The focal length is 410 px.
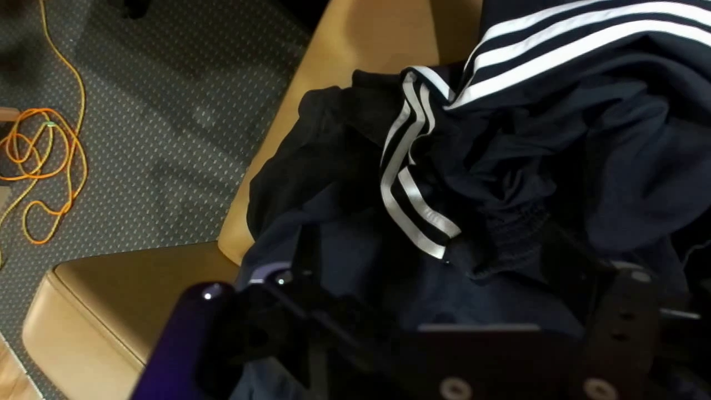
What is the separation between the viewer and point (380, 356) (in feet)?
0.262

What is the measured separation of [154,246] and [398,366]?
1.348 m

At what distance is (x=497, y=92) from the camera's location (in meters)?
0.291

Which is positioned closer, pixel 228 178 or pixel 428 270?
pixel 428 270

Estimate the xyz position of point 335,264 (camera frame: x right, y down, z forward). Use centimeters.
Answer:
(-1.8, 5.0, 32.5)

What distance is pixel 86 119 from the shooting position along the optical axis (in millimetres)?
1346

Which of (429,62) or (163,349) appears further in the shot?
(429,62)

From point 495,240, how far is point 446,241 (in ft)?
0.110

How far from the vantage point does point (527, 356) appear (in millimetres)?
88

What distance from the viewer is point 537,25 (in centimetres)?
28.9

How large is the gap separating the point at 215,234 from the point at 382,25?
2.777 ft

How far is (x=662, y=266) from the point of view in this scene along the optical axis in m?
0.270

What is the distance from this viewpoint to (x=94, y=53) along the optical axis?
4.383ft

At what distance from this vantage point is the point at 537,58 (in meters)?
0.282

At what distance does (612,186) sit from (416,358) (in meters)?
0.245

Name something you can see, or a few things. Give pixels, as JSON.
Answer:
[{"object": "tangled orange cord", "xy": [50, 125]}]

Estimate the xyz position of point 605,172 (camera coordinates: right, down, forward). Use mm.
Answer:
(161, -19, 265)

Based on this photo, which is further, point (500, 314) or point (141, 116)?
point (141, 116)
